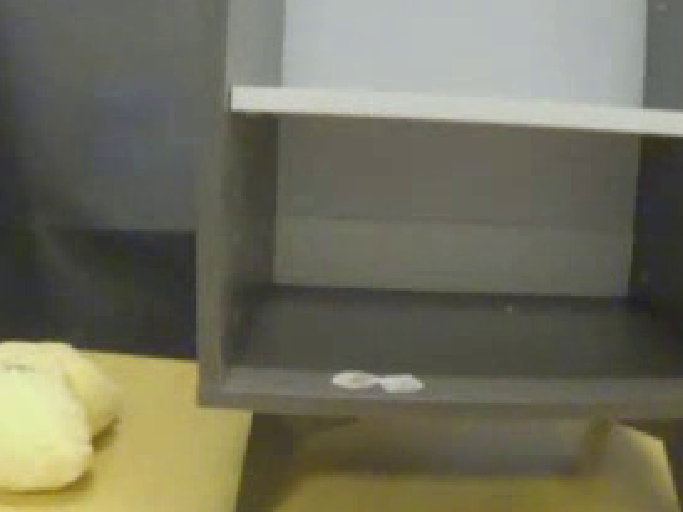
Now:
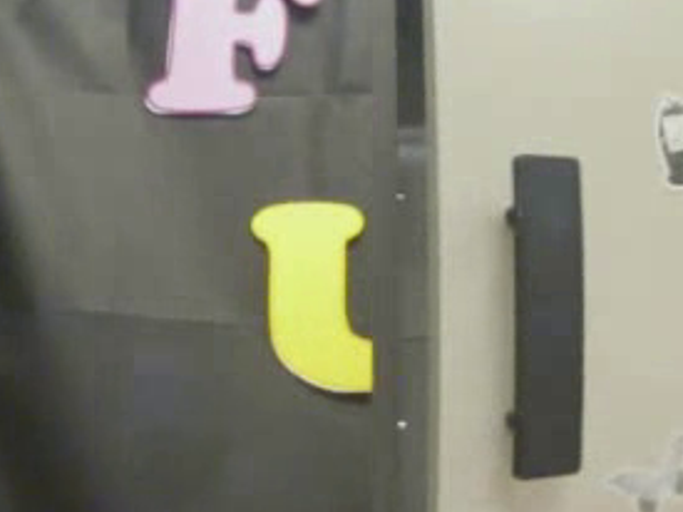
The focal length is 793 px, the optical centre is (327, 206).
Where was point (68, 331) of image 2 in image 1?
[15, 8]
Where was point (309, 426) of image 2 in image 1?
hidden
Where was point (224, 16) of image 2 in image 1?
out of view
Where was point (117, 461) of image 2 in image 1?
[53, 130]
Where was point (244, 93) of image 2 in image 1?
out of view
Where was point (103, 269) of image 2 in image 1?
out of view
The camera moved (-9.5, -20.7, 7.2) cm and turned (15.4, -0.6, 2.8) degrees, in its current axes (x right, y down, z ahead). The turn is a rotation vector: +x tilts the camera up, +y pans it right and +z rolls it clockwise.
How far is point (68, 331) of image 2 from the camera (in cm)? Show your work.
Match in image 1: (15, 8)
Lens distortion: too large to triangulate
Depth by eye ~ 104.8 cm
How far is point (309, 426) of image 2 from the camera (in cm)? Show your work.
Match in image 1: hidden, so can't triangulate
Depth by eye ~ 106.3 cm
